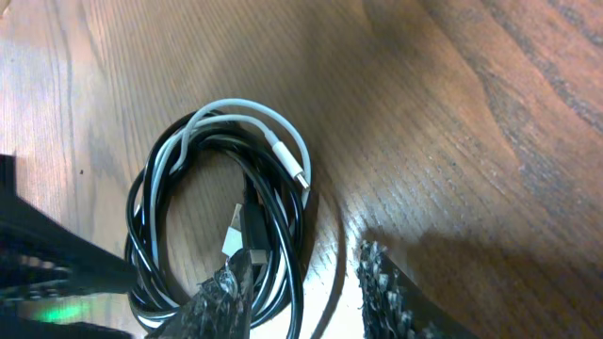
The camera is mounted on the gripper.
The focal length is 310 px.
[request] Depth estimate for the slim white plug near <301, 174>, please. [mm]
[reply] 133 millimetres
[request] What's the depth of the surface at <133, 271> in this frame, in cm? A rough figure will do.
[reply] 15 centimetres
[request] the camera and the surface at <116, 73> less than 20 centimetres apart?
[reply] no
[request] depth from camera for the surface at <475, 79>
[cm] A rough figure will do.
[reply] 11 centimetres
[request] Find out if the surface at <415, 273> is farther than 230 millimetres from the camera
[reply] no
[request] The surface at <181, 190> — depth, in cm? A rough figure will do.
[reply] 18 centimetres
